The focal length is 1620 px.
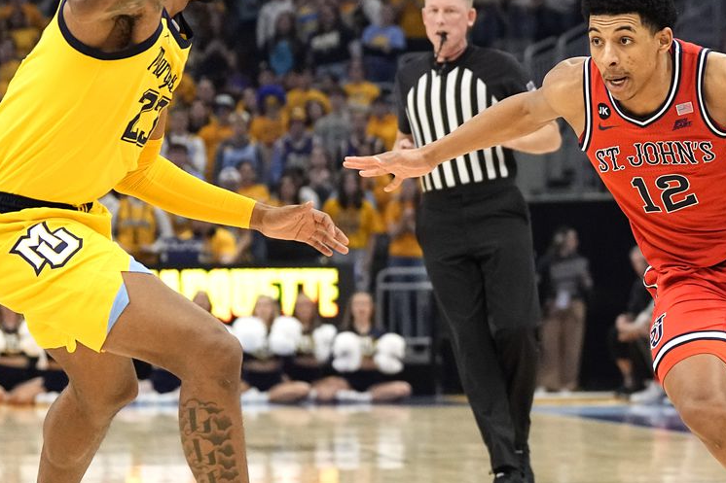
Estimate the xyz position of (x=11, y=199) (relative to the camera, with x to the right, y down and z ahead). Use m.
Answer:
(-1.01, -0.12, 4.69)

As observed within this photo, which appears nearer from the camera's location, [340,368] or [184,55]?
[184,55]

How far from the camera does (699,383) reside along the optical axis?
4.76 metres

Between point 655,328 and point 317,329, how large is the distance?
981cm

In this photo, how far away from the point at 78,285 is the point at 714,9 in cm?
1682

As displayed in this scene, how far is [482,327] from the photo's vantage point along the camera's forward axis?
736 centimetres

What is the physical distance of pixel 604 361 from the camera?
1685 centimetres

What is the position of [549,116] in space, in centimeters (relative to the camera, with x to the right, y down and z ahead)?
(62, -42, 541)

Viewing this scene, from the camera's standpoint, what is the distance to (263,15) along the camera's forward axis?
67.2ft

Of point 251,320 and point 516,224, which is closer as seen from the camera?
point 516,224

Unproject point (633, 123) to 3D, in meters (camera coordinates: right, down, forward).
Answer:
(0.85, -0.37, 5.10)

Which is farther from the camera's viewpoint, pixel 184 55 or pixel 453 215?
pixel 453 215

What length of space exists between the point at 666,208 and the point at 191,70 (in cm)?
1585

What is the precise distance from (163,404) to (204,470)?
33.6ft

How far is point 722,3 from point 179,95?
7.14 meters

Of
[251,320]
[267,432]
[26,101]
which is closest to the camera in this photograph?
[26,101]

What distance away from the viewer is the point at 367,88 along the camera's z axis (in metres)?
18.2

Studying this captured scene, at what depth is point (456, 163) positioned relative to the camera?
7287mm

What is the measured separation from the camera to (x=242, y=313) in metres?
14.8

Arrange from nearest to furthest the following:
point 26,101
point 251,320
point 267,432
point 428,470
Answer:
point 26,101 < point 428,470 < point 267,432 < point 251,320

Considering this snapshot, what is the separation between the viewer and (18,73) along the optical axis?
475 centimetres

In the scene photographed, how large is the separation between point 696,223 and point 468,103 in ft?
7.37

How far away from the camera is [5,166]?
4.66 meters
